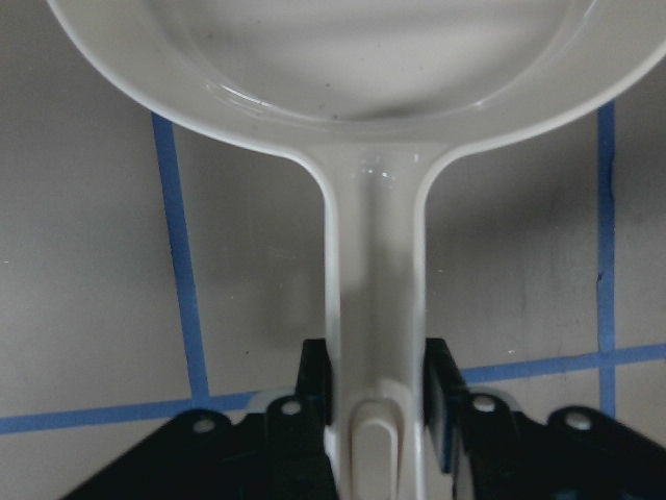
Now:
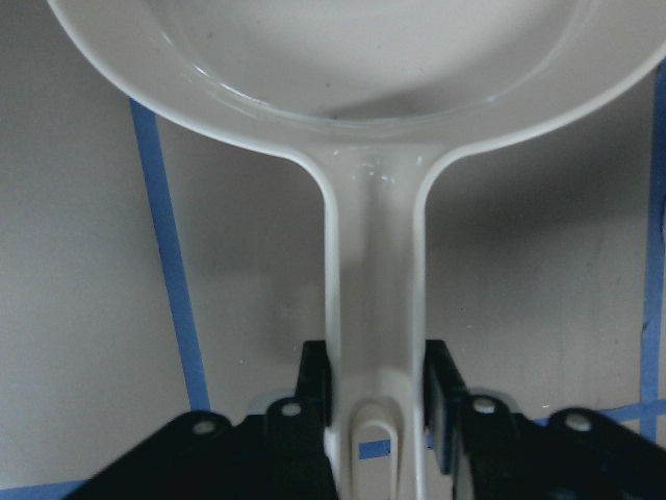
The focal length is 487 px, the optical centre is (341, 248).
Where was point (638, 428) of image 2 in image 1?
[599, 377]
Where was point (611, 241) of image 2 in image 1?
[565, 196]
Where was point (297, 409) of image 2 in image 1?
on the gripper
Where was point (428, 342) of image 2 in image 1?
on the gripper
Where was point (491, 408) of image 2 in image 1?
on the gripper
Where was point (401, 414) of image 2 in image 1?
moved
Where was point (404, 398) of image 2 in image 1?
moved
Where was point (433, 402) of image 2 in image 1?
on the gripper
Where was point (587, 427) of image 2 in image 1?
on the gripper
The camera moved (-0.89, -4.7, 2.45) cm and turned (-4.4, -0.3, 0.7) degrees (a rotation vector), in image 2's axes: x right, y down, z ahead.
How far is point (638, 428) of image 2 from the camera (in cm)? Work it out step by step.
Match in image 1: (599, 377)
Lens distortion: small
Corrected for the turn = (599, 377) rotated by (4.4, 0.3, -0.7) degrees = (599, 335)
Disparity in y = 335 - 428 = -93 px
Pixels from centre = 335 - 248 = 87 px
Depth = (focal length * move down - pixels from centre * move ahead) / disparity = (487 * (-4.7) - 87 * 2.45) / (-93) = (-2288.9 - 213.15) / (-93) = -2502.05 / (-93) = 26.9 cm
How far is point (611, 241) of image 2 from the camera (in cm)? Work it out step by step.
Match in image 1: (565, 196)
Lens distortion: small
Corrected for the turn = (565, 196) rotated by (4.4, 0.3, -0.7) degrees = (570, 155)
Disparity in y = 155 - 241 = -86 px
Pixels from centre = 155 - 248 = -93 px
Depth = (focal length * move down - pixels from centre * move ahead) / disparity = (487 * (-4.7) - (-93) * 2.45) / (-86) = (-2288.9 - (-227.85)) / (-86) = -2061.05 / (-86) = 24.0 cm
